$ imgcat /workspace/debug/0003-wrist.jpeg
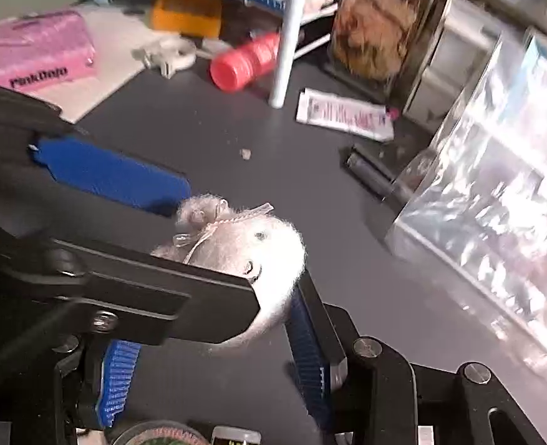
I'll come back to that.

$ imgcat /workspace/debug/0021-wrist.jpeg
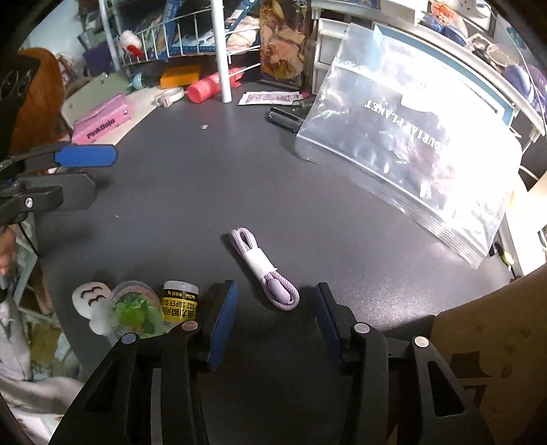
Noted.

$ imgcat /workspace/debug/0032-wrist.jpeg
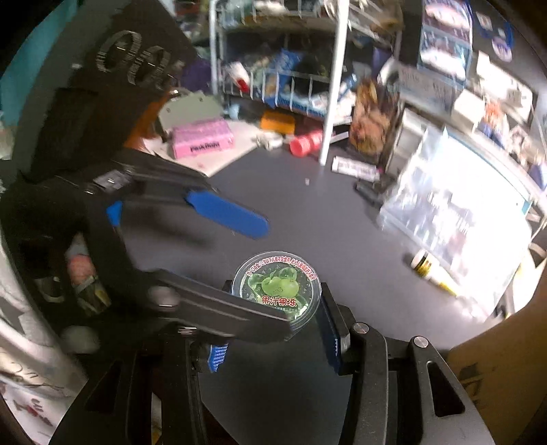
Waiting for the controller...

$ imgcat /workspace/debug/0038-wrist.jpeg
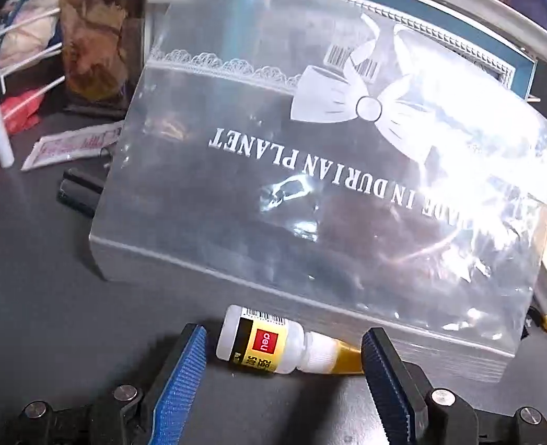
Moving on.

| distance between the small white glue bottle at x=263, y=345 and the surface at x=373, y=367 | 4.1 cm |
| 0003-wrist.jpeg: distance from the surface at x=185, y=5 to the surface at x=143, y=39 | 5.9 cm |
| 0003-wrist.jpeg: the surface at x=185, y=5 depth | 34.1 cm |
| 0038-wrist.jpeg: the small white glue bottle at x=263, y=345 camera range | 11.2 cm |
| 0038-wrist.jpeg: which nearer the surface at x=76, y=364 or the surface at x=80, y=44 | The surface at x=76, y=364 |
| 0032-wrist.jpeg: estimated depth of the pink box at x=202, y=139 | 32.6 cm |
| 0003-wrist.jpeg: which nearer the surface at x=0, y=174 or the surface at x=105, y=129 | The surface at x=0, y=174 |
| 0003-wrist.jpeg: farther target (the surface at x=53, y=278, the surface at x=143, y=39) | The surface at x=143, y=39 |
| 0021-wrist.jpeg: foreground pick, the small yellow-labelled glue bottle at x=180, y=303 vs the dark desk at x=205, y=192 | The small yellow-labelled glue bottle |
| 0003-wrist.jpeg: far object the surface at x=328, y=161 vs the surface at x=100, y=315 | The surface at x=328, y=161 |
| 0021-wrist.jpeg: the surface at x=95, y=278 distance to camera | 12.9 cm |
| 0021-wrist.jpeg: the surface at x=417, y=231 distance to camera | 15.1 cm |
